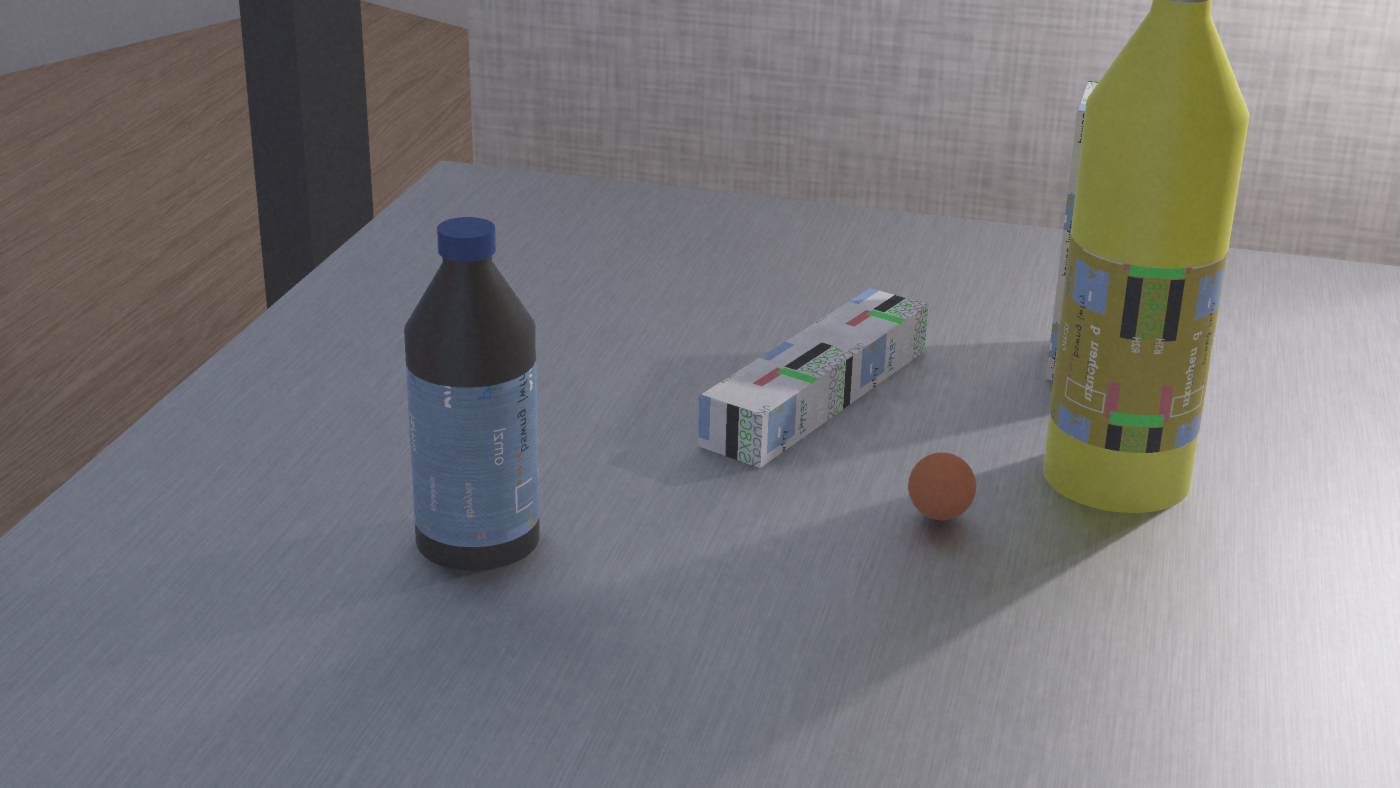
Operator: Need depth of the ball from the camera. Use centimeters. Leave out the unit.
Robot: 105.1
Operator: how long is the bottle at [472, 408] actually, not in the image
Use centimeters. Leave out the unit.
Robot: 19.4
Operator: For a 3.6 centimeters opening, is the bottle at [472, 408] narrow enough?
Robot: No.
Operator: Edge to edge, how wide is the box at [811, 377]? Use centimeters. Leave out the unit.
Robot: 5.7
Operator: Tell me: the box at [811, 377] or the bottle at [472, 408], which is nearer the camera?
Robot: bottle
